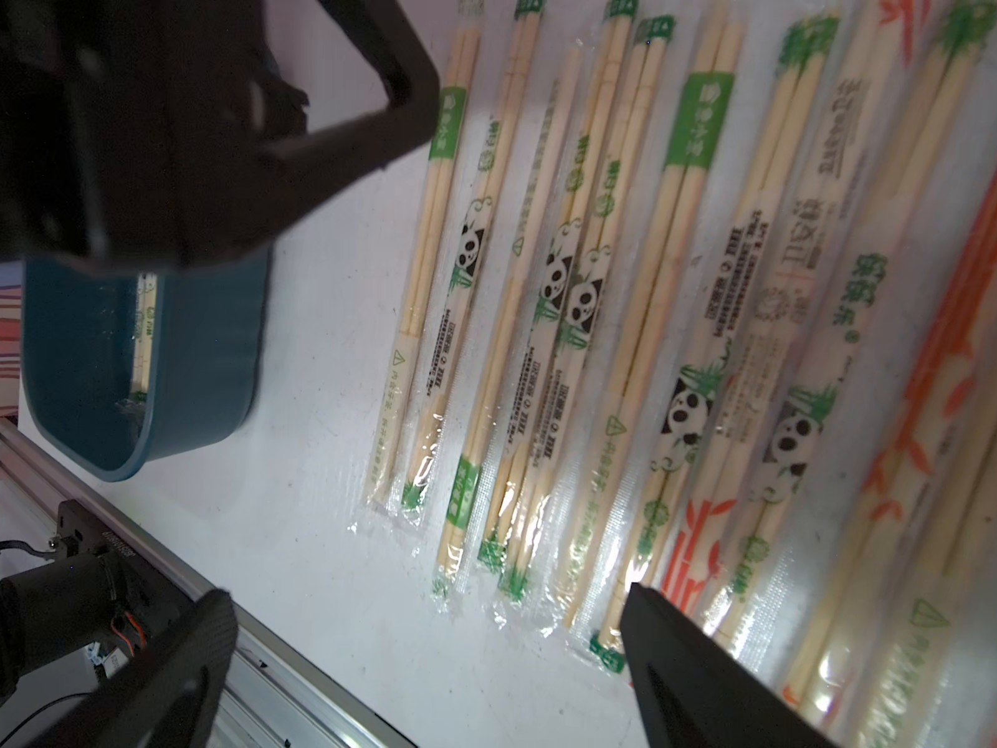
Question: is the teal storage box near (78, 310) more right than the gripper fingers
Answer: No.

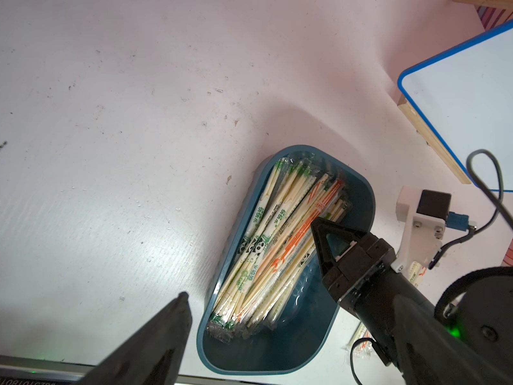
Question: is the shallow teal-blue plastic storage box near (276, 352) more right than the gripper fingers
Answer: No.

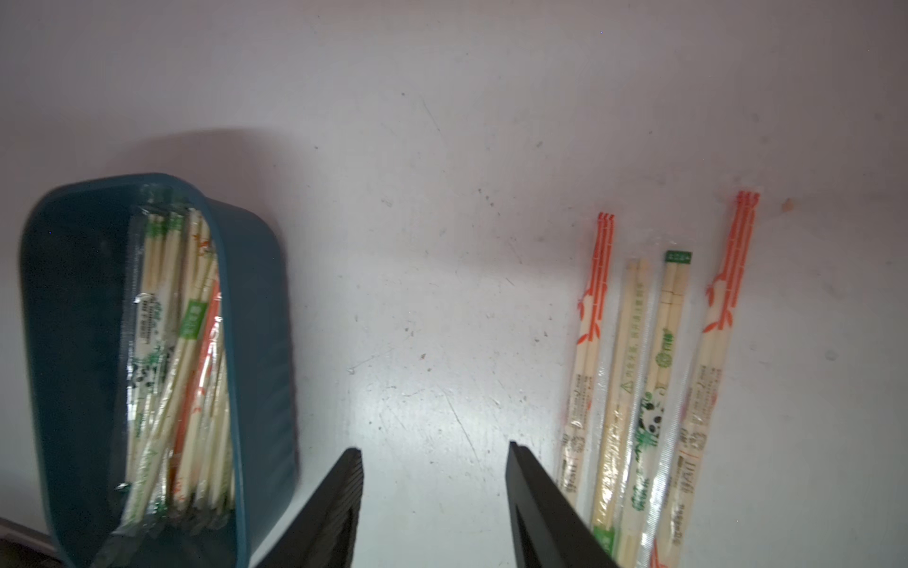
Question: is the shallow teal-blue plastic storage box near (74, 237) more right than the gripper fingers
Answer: No.

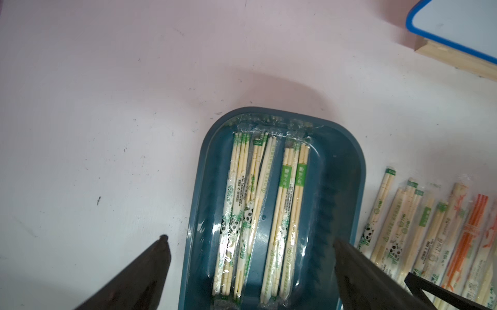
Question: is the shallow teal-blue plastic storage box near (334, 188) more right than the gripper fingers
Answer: Yes.

